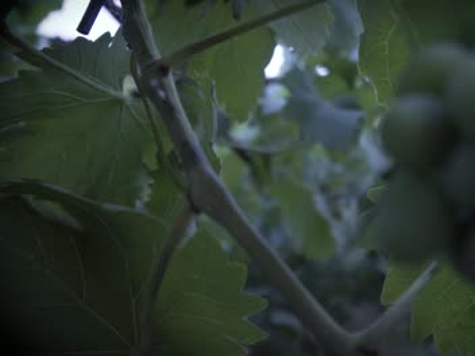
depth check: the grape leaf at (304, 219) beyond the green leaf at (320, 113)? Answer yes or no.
Yes.
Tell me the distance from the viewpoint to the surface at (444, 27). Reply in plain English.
From the viewpoint of this photo, the surface at (444, 27) is 0.309 m away.
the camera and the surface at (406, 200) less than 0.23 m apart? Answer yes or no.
No.
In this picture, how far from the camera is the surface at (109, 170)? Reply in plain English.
The camera is separated from the surface at (109, 170) by 0.507 m.
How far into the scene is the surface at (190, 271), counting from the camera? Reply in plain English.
In camera coordinates, the surface at (190, 271) has a depth of 0.425 m.
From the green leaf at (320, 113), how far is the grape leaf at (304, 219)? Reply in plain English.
The estimated distance from the grape leaf at (304, 219) to the green leaf at (320, 113) is 0.173 m.
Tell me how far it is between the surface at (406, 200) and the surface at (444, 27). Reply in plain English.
Between the surface at (406, 200) and the surface at (444, 27), the distance is 0.057 m.
